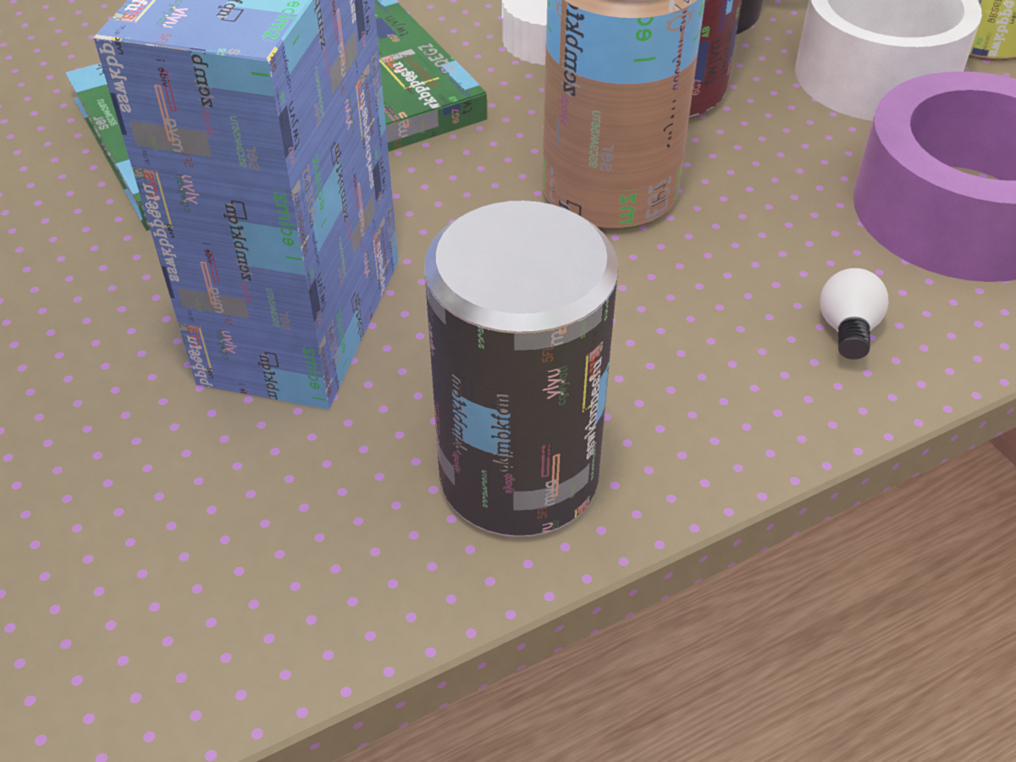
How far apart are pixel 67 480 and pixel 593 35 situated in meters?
0.29

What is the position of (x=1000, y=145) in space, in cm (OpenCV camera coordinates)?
(25.9, -12.4, 60.3)

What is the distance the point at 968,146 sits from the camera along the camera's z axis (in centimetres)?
61.1

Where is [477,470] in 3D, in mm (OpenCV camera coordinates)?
(-12, 33, 428)

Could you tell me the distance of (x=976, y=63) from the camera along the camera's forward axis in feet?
2.27

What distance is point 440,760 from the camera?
44.41 inches

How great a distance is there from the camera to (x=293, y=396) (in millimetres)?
501

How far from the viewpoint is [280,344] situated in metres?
0.48

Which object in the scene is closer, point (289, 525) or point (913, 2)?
point (289, 525)

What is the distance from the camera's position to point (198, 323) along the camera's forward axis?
0.48 meters

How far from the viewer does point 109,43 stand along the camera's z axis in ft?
1.26

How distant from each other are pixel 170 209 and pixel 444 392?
0.13 meters

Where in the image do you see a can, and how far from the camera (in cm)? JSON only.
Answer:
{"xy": [520, 362], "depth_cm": 37.9}

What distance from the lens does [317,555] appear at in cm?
45.1

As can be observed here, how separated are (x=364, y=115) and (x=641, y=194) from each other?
15.4 cm

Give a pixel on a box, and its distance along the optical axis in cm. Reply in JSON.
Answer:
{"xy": [260, 180], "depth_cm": 41.4}

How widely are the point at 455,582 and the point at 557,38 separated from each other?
250mm

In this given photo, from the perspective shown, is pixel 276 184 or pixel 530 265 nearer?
pixel 530 265

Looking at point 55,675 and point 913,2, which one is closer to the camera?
point 55,675
